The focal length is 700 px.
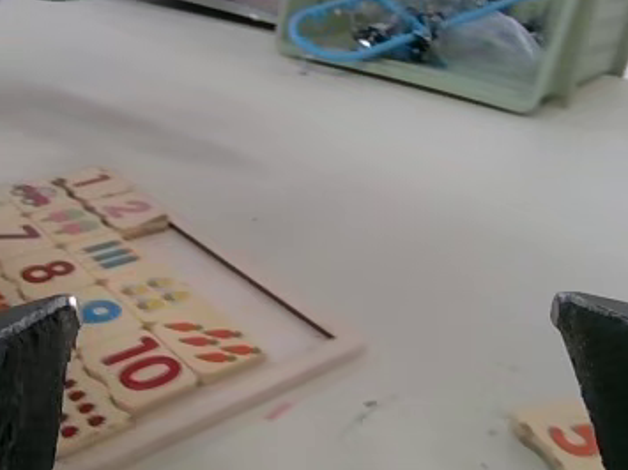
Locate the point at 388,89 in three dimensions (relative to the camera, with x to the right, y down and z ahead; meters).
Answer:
(0.059, -0.120, 0.590)

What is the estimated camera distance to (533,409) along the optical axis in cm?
23.3

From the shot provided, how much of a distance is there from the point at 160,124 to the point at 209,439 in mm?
291

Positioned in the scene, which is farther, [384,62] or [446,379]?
[384,62]

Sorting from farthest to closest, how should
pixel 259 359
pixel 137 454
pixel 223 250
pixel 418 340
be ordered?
pixel 223 250, pixel 418 340, pixel 259 359, pixel 137 454

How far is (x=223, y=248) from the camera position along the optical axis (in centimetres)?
31.4

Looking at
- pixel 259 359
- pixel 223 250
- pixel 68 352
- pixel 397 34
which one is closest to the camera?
pixel 68 352

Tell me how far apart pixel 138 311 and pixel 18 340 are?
17.9 cm

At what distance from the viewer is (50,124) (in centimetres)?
43.6

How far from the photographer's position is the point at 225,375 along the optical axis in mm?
231

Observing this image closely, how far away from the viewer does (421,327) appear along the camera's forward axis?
27.7cm

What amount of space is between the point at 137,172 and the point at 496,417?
0.240m

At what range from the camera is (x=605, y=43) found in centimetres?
66.6

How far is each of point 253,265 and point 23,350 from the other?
0.733 ft

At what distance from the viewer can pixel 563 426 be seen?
0.743 feet

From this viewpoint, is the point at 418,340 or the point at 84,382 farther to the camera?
the point at 418,340

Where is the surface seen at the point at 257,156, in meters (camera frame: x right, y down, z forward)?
(-0.035, -0.047, 0.424)

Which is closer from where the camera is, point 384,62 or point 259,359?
point 259,359

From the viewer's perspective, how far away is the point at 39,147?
40.1 centimetres

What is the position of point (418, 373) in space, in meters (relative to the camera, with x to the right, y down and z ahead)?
(0.037, 0.050, 0.251)

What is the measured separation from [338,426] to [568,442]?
71 mm

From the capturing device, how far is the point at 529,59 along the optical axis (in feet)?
2.094

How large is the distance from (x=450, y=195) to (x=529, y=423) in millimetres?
192
